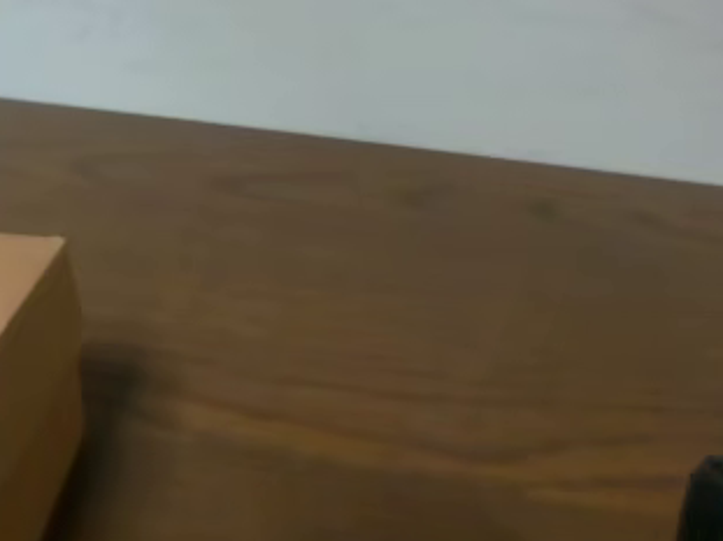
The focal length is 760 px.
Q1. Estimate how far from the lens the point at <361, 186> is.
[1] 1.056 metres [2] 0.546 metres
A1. 2

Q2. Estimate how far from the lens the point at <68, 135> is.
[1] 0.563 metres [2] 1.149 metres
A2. 1

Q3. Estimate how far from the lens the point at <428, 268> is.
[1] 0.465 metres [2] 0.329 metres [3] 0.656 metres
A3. 1

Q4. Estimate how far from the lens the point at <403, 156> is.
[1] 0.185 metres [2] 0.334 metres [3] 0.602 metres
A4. 3

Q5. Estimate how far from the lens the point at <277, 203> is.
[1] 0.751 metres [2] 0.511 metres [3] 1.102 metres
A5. 2

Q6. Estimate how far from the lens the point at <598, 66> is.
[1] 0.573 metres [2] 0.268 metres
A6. 1

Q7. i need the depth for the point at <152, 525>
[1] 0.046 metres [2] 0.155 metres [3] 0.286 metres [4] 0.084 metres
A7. 3

